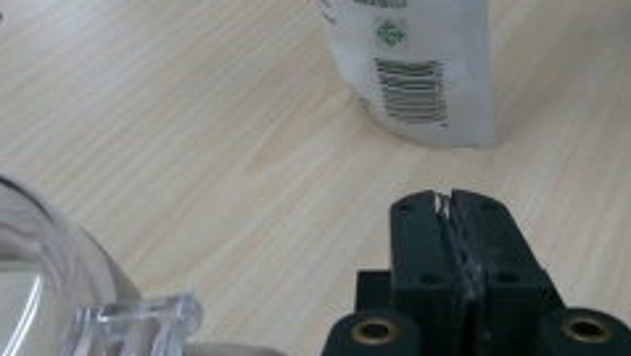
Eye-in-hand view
The surface at 323,119 sits 27.1 centimetres from the camera.
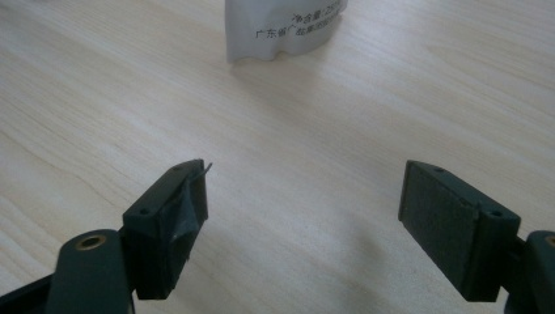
The surface at 305,168 sits 13.6 centimetres from the camera.
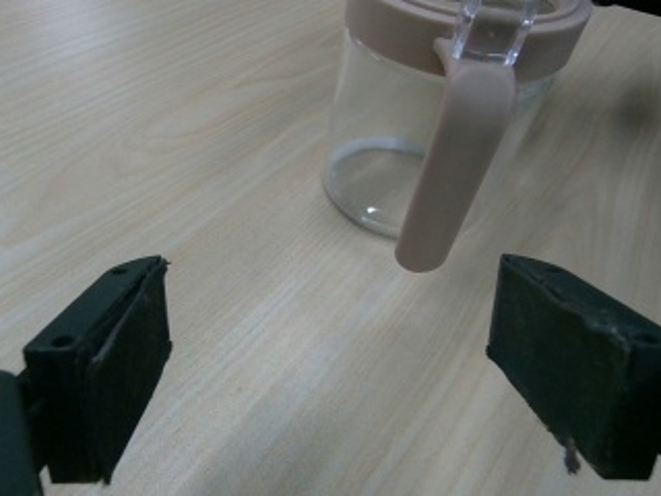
The surface at 490,441 sits 14.6 centimetres from the camera.
